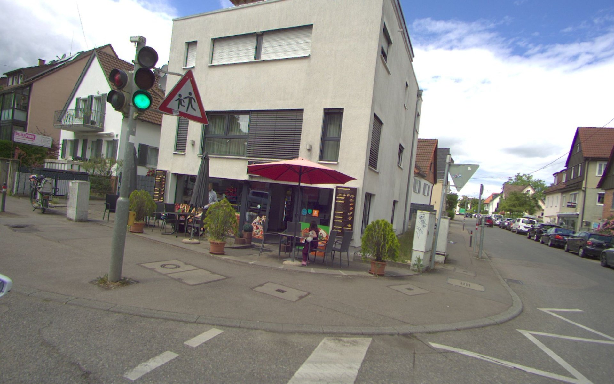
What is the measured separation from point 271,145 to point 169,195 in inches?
200

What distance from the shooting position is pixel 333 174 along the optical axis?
824cm

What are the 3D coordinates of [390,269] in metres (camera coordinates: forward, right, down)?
(8.53, 2.23, 1.80)

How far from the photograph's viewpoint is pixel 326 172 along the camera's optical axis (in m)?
8.26

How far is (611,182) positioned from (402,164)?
23855 mm

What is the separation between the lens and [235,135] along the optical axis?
464 inches

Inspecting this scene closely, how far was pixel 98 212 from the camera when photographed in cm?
1274

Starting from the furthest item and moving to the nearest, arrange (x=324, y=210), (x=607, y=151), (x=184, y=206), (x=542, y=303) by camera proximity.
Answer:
(x=607, y=151) → (x=324, y=210) → (x=184, y=206) → (x=542, y=303)

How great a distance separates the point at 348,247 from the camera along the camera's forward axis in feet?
27.8

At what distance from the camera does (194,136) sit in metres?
12.5

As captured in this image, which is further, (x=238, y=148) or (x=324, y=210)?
(x=324, y=210)

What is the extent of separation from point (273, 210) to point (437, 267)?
902 centimetres

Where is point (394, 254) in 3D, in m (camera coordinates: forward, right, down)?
(6.81, 1.85, 1.11)

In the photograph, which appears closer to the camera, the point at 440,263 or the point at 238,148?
the point at 440,263

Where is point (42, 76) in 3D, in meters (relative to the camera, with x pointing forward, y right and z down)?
(27.80, -23.48, -10.54)

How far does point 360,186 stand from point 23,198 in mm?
14451

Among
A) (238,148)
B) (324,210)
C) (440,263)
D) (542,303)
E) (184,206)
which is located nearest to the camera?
(542,303)

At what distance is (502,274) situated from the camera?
403 inches

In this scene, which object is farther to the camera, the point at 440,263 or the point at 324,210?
the point at 324,210

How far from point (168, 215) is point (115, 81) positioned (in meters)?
7.02

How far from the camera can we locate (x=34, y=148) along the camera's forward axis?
17038mm

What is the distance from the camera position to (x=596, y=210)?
106 feet

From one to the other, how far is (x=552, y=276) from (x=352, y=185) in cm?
723
